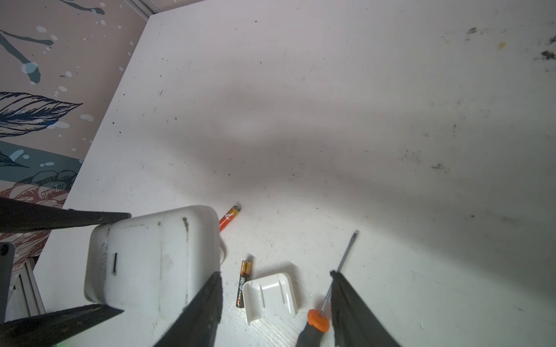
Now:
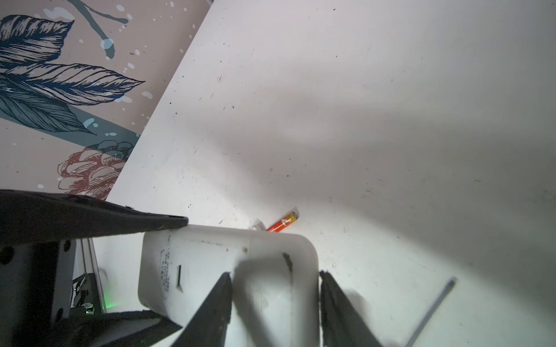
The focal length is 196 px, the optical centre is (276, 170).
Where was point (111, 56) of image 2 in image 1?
[37, 81]
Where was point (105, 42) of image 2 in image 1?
[27, 66]
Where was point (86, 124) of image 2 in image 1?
[13, 157]
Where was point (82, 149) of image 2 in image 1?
[12, 185]
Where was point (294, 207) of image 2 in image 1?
[236, 201]
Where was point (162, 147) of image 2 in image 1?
[107, 169]
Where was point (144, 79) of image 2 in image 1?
[80, 101]
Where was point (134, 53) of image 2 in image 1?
[65, 75]
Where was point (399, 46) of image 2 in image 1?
[307, 49]
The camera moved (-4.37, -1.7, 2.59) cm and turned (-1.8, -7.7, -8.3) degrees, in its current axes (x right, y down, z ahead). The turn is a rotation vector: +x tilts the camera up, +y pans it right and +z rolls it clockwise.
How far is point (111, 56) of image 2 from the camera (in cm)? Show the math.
Match in image 1: (37, 81)
Lens distortion: small, but non-square pixels can throw off triangulation
Estimated depth ~ 50.0 cm
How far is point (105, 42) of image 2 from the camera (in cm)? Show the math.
Match in image 1: (27, 66)
Lens distortion: small, but non-square pixels can throw off triangulation
Estimated depth ~ 48.3 cm
